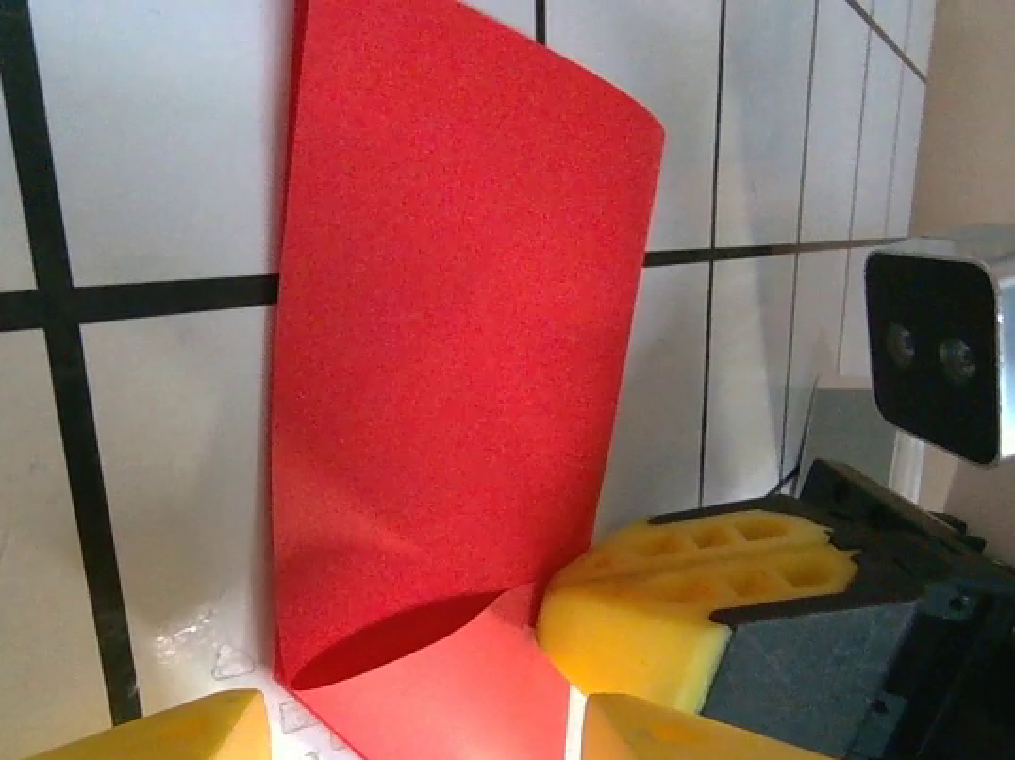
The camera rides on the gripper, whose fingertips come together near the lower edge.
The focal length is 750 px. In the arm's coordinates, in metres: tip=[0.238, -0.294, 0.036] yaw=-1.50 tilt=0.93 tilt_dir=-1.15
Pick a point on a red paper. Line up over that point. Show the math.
Red paper: at (472, 193)
Where the gripper would land: (284, 670)
Offset right in the image ≈ 0.043 m
Offset up in the image ≈ 0.072 m
Image right, in the arm's axes = (cos(yaw), sin(yaw)) = (cos(-1.50), sin(-1.50)) = (0.071, -0.997)
Image up, in the arm's axes = (-sin(yaw), cos(yaw)) = (0.997, 0.071)
Move = offset right × image right + offset up × image up = 0.043 × (0.071, -0.997) + 0.072 × (0.997, 0.071) = (0.075, -0.038) m
New position = tip + move = (0.238, -0.294) + (0.075, -0.038) = (0.313, -0.332) m
Length of the move = √(0.075² + (-0.038)²) = 0.084 m
Already lined up (within 0.02 m)? 0.084 ≥ 0.02, so no
